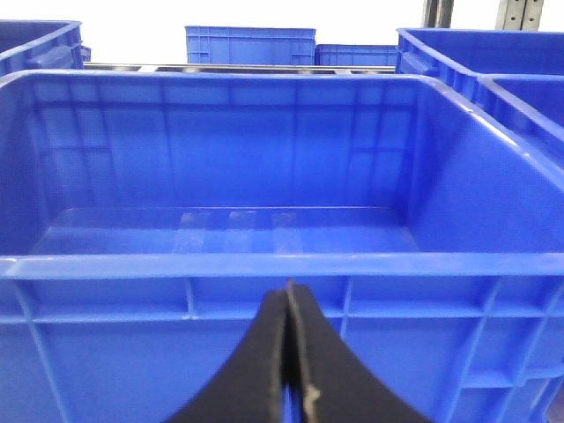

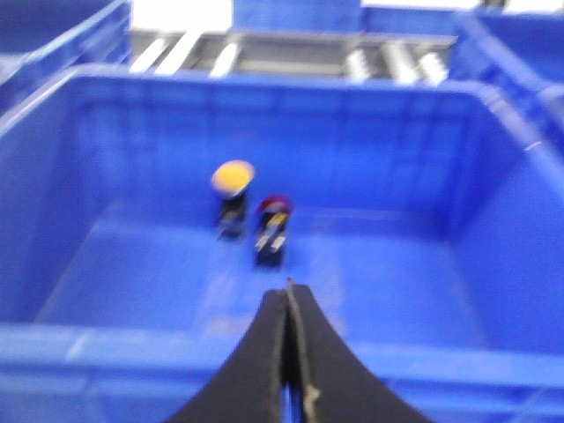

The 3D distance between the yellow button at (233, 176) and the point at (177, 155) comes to 7.7 cm.
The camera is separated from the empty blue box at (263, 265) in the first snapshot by 17.3 cm.
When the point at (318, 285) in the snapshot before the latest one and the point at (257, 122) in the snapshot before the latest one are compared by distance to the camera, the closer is the point at (318, 285) in the snapshot before the latest one.
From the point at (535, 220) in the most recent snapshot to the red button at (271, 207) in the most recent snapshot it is 23.7 cm.
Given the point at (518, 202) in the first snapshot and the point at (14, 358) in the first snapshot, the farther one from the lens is the point at (518, 202) in the first snapshot.
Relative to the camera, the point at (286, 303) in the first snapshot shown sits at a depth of 10.2 cm.
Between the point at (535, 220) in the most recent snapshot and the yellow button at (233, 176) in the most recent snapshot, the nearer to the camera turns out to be the point at (535, 220) in the most recent snapshot.
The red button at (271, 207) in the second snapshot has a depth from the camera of 45.0 cm.
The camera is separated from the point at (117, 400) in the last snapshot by 20.5 cm.
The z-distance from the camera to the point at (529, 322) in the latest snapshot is 31.5 cm.
